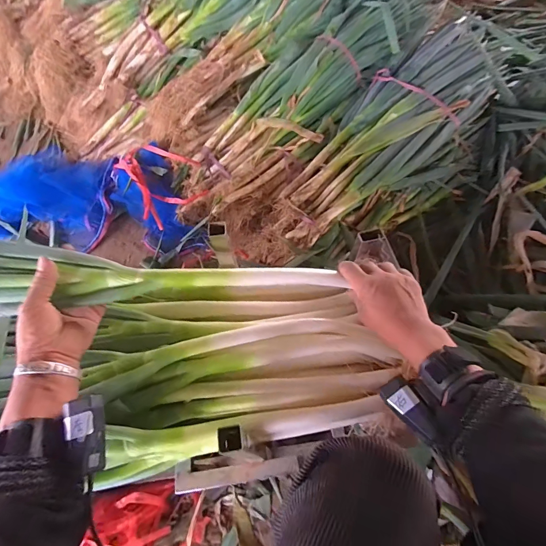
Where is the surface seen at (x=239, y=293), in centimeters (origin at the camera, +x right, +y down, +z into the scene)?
(-6.2, 3.7, 62.5)

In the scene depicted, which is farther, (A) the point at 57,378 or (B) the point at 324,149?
(B) the point at 324,149

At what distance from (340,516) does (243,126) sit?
0.93 meters

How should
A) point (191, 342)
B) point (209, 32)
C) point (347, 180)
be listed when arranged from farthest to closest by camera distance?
point (209, 32)
point (347, 180)
point (191, 342)

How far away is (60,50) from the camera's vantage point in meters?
1.15

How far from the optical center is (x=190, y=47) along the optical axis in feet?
3.59

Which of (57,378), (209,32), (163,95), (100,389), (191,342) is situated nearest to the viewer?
(57,378)

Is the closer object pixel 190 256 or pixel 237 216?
pixel 237 216

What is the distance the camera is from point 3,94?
1379 millimetres

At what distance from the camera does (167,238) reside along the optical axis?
3.289ft

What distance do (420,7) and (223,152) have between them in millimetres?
730

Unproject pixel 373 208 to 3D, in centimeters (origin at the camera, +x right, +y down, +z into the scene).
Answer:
(26.9, -17.5, 91.3)

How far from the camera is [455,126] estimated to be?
0.90 metres

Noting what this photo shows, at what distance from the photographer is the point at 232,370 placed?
51.1 centimetres

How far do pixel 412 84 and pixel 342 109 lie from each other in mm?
191

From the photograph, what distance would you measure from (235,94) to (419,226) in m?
0.69

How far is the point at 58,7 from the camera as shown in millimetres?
1274

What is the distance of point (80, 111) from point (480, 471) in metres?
1.38

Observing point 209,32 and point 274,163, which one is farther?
point 209,32

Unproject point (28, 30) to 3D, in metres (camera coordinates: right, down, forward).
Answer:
(-0.986, -0.980, 1.333)

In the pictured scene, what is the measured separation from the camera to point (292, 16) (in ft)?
3.31

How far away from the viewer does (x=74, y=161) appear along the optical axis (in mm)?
1127

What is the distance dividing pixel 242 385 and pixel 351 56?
0.89 m
